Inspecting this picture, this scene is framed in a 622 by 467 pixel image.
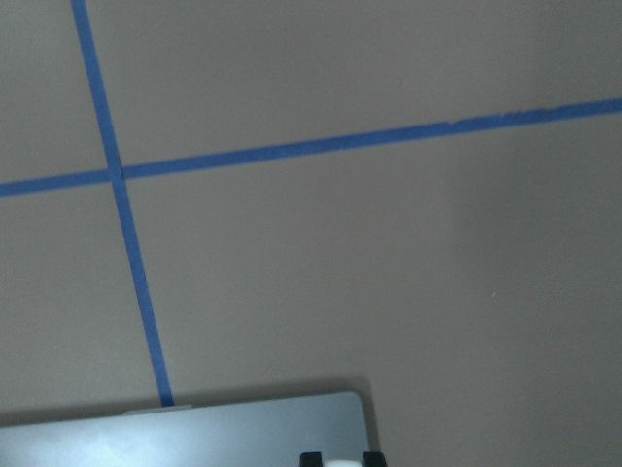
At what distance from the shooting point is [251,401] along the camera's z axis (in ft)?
1.146

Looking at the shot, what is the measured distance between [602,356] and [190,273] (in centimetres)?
31.0

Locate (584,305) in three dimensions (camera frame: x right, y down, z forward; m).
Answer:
(0.198, 0.050, 0.325)

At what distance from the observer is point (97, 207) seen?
0.332 metres

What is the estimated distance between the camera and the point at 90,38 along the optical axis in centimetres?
31.2

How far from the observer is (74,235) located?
33.7cm

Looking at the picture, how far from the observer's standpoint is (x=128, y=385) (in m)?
0.355

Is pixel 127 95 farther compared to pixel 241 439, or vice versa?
pixel 241 439

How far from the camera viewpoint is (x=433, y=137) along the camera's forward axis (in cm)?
31.2

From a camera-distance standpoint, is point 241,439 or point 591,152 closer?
point 591,152

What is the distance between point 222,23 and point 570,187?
0.265 m

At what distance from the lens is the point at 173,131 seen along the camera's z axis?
0.320m

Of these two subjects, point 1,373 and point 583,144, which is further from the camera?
point 1,373

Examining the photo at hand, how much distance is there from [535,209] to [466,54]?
117 millimetres

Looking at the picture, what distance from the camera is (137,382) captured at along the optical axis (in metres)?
0.354

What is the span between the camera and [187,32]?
1.013ft

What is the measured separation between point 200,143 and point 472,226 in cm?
20.2

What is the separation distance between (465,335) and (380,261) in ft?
0.275

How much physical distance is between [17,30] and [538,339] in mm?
434

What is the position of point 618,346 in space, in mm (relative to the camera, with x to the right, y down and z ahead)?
(225, 82, 329)

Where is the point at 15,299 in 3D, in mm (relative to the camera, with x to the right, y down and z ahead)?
(-229, 49, 348)
